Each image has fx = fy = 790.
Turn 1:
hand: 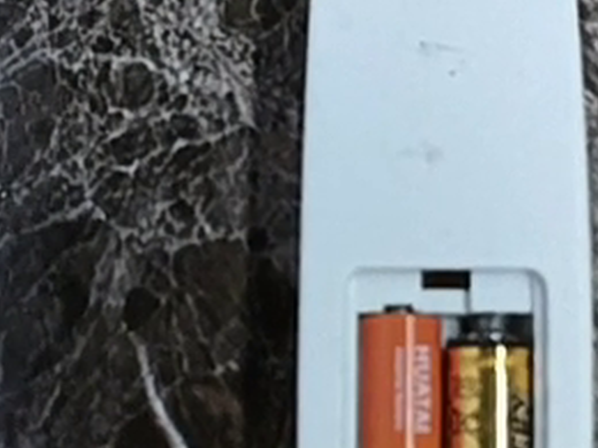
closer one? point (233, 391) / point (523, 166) Point (523, 166).
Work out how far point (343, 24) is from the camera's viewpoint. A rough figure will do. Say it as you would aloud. Four inches.
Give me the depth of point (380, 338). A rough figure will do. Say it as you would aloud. Four inches.
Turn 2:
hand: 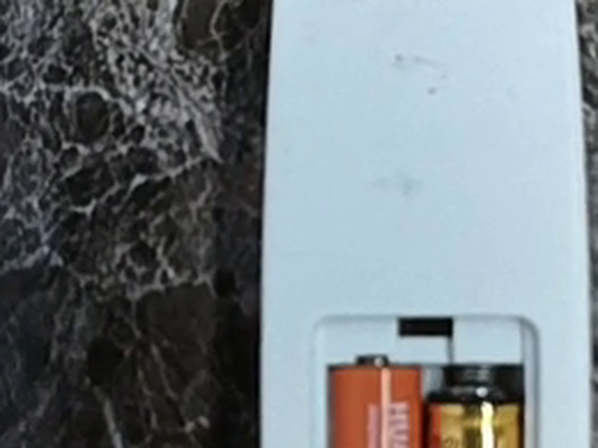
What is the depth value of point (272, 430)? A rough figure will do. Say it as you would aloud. Three inches.
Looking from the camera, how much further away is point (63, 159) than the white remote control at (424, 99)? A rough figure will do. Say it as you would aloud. One inch.
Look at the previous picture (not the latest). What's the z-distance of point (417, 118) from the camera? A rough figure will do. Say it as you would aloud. Four inches.
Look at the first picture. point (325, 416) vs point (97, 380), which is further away Point (97, 380).
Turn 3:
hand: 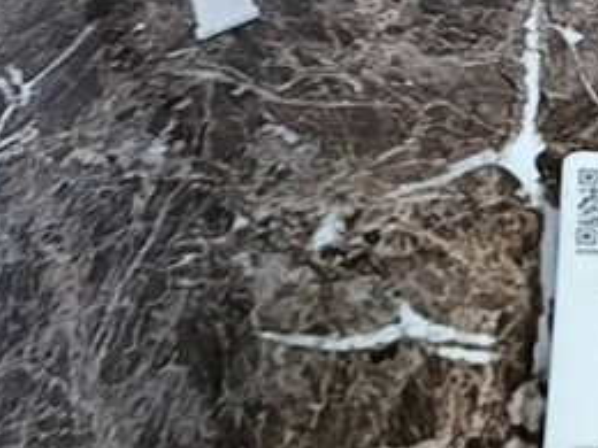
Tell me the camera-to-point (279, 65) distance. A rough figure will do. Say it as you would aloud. Twelve inches.
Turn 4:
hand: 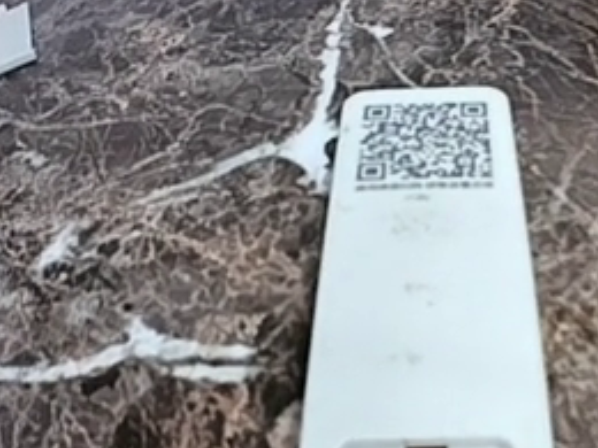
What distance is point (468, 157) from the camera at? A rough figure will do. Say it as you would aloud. Six inches.
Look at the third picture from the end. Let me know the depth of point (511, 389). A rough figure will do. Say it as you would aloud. Three inches.
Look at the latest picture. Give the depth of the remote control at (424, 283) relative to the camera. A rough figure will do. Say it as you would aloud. Five inches.
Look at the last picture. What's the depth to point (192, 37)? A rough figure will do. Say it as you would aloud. Ten inches.
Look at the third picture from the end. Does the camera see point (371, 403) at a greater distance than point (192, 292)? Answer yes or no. No.
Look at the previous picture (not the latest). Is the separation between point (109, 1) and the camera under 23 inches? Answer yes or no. Yes.
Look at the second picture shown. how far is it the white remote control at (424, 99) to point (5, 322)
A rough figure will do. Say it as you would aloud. Three inches.
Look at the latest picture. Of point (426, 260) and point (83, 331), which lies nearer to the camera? Point (426, 260).
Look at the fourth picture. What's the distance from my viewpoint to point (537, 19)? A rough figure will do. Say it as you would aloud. Nine inches.
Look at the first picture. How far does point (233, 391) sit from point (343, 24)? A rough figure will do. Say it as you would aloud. Two inches.
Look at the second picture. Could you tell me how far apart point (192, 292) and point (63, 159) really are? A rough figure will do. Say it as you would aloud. One inch.
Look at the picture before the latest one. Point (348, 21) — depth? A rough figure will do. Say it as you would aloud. Twelve inches.
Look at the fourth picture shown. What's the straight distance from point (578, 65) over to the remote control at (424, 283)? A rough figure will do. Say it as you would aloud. Four inches.
